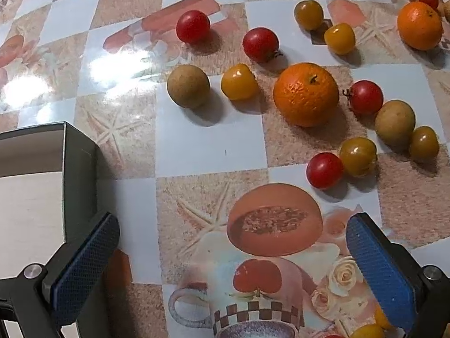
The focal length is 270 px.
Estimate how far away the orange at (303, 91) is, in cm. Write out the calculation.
True size: about 3.6 cm
Endpoints: (287, 68), (326, 122)
Size in pixels = sqrt((326 - 287)^2 + (122 - 68)^2) = 67 px
Depth = focal length * true size / size in pixels = 270 * 3.6 / 67 = 14.5 cm
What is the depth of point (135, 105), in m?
0.172
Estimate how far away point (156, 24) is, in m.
0.193
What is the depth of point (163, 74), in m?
0.178
